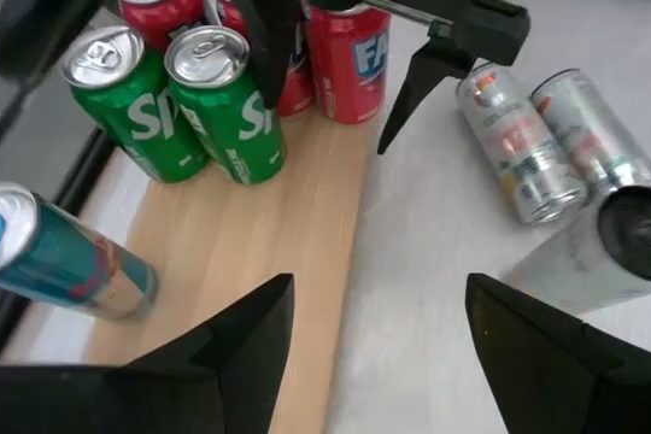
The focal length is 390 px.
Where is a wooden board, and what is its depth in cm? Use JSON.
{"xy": [222, 234], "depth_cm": 33.1}
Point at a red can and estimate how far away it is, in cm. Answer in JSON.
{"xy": [347, 35], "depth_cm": 27.0}
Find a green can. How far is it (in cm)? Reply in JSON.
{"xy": [220, 100], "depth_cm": 24.7}
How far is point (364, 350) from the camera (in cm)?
33.1
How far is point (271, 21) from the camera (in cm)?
22.0
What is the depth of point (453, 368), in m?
0.322
